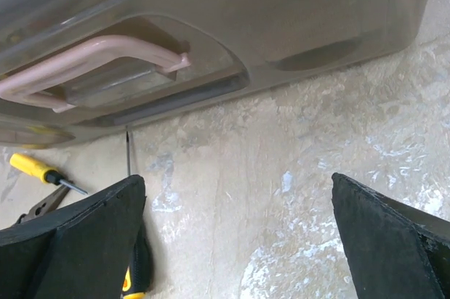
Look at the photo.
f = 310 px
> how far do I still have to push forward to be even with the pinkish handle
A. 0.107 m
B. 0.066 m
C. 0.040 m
B.
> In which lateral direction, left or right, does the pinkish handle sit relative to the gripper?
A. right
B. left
B.
